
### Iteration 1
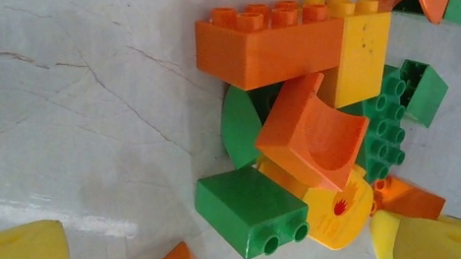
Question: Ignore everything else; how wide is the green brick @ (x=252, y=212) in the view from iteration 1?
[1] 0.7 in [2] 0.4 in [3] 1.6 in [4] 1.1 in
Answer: 3


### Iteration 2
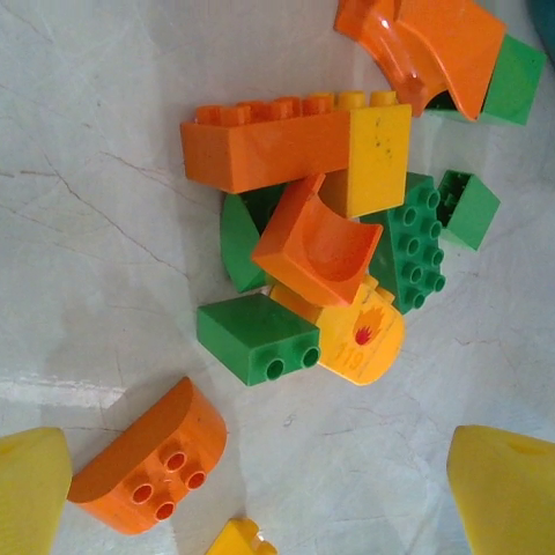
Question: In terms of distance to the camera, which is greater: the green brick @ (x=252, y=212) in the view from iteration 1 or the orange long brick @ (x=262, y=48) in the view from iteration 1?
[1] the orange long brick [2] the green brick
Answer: 2

